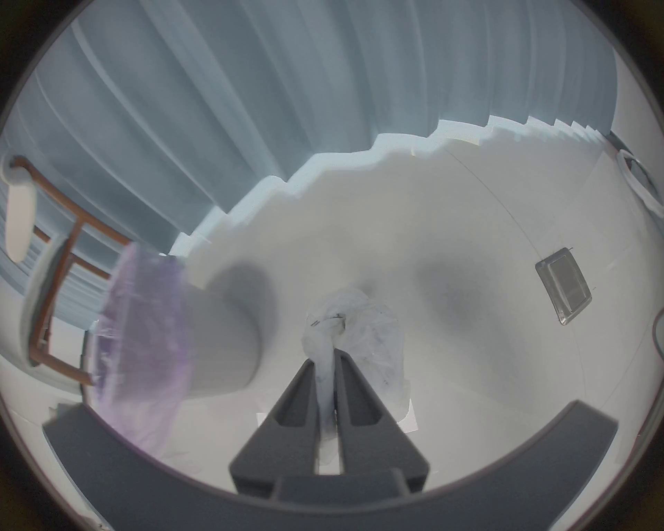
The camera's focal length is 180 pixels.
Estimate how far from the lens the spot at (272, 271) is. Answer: 14.7 inches
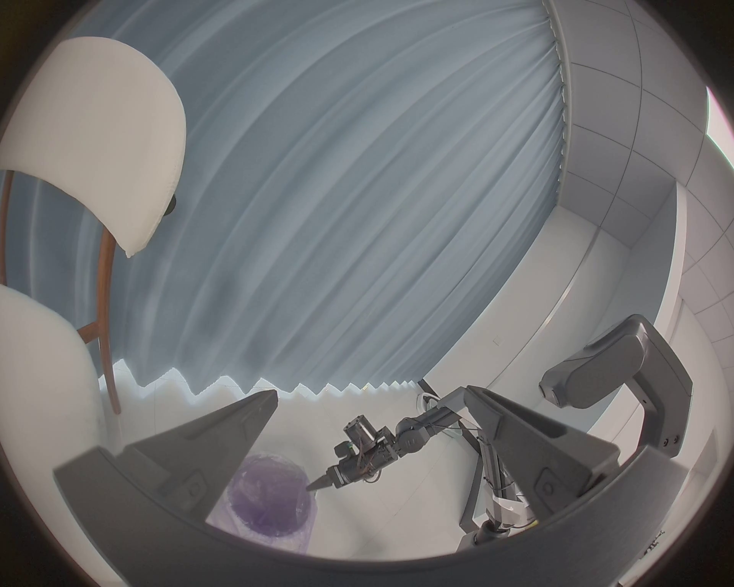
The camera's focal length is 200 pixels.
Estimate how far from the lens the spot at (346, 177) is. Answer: 19.3 inches
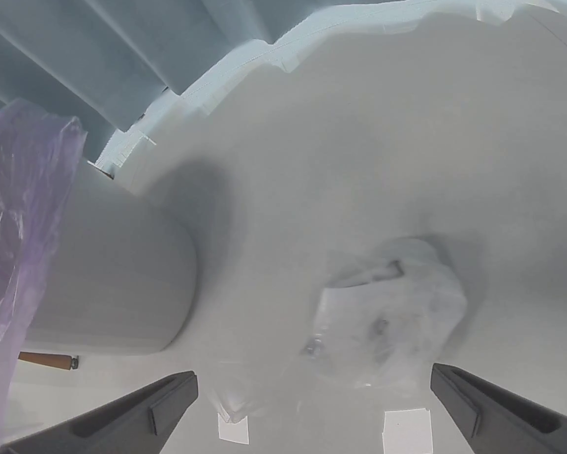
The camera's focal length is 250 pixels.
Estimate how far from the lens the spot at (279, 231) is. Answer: 10.5 inches
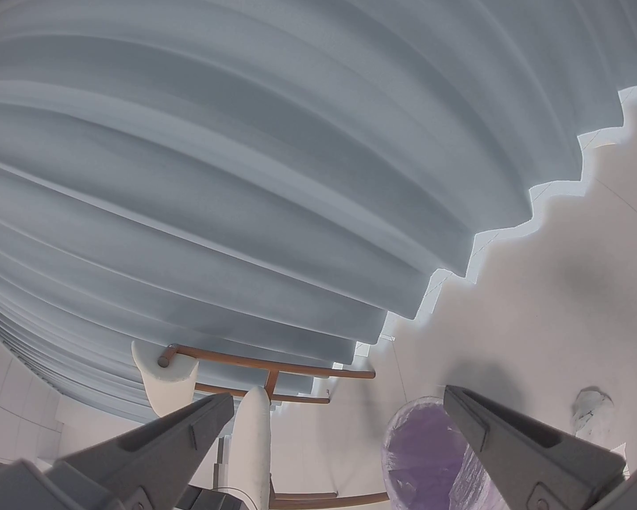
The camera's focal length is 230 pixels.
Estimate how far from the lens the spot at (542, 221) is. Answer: 16.4 inches
